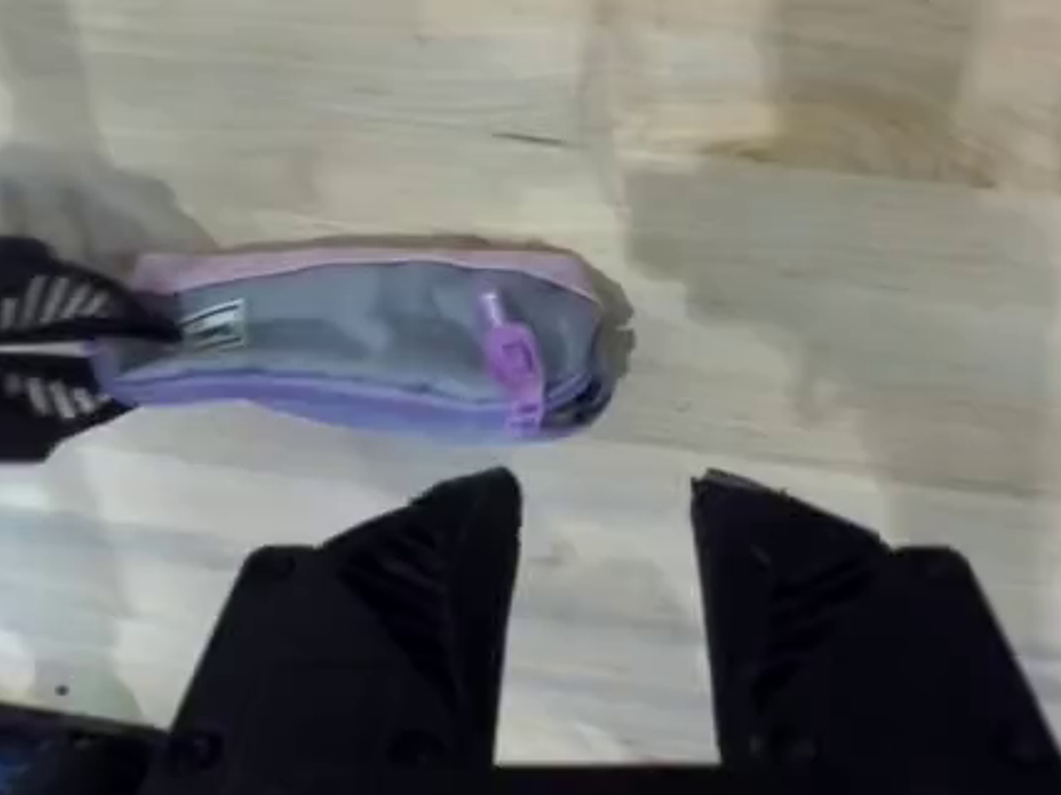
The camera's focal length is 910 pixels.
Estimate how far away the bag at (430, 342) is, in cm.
37.0
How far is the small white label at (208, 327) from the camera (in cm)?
38.8
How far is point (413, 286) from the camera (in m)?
0.370
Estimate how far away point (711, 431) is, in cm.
42.8
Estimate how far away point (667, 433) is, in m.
0.432
